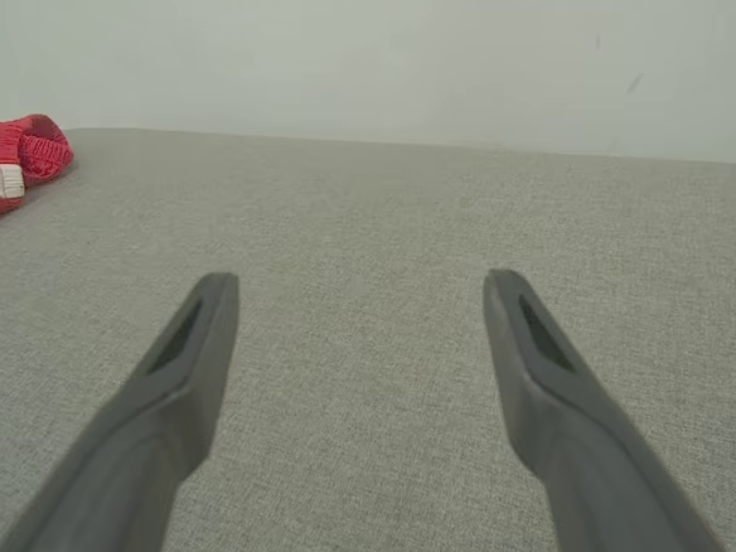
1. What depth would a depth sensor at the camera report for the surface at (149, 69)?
27.4 inches
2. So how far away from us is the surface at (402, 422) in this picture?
8.9 inches
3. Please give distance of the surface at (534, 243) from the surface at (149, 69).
22.1 inches
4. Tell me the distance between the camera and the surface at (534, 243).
11.9 inches
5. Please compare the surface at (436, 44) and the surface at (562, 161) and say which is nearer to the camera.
the surface at (562, 161)
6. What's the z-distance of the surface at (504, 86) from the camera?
21.2 inches
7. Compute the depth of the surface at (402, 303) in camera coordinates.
10.9 inches
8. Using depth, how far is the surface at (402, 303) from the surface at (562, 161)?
7.0 inches
